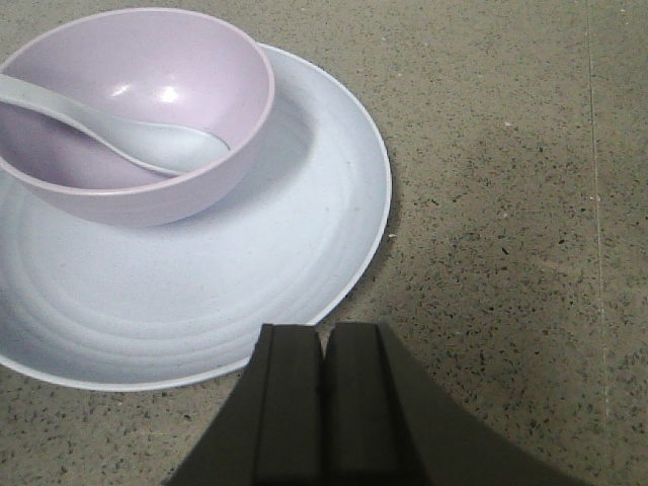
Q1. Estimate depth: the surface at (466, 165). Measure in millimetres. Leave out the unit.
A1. 300

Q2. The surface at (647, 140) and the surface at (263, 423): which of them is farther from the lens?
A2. surface at (647, 140)

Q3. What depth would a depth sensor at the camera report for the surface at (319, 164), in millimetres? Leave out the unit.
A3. 283

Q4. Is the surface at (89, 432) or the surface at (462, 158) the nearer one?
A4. surface at (89, 432)

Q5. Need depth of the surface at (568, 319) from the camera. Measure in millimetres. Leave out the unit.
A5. 245

